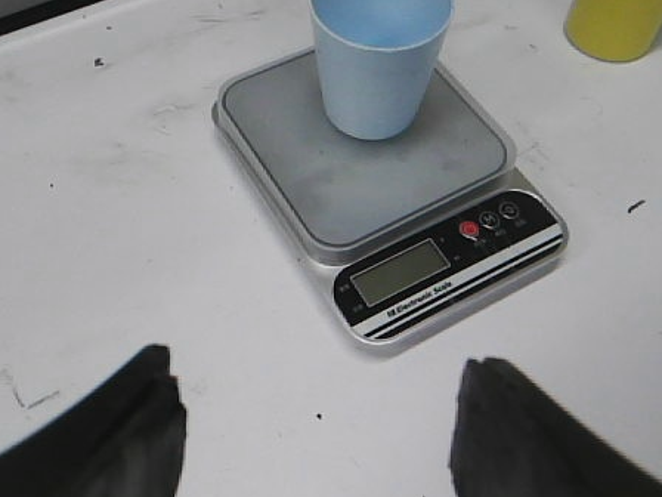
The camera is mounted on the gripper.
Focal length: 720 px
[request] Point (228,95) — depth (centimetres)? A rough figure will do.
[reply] about 45 centimetres
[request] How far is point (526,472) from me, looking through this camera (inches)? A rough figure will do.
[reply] about 4 inches
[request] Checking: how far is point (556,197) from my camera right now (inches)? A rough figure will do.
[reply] about 18 inches
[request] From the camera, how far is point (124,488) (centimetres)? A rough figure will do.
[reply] about 9 centimetres
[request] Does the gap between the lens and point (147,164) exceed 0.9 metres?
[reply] no
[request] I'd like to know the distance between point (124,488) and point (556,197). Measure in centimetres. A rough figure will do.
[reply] about 41 centimetres
